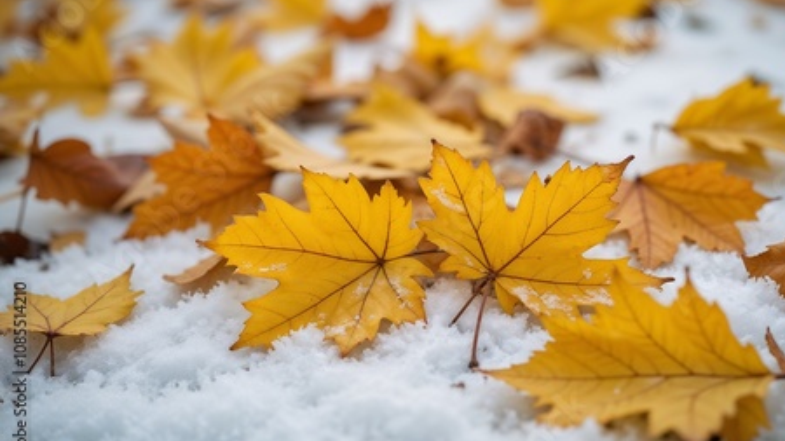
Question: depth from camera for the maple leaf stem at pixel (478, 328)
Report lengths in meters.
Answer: 0.336 meters or so.

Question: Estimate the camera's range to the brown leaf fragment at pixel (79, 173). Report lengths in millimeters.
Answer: It's roughly 434 millimeters from the lens.

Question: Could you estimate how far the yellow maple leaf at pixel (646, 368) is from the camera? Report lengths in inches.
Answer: I'd say 11.8 inches.

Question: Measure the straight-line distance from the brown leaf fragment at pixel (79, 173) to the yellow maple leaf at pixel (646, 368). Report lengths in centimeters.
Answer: They're about 29.9 centimeters apart.

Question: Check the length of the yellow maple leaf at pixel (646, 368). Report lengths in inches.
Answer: Somewhere around 3.9 inches.

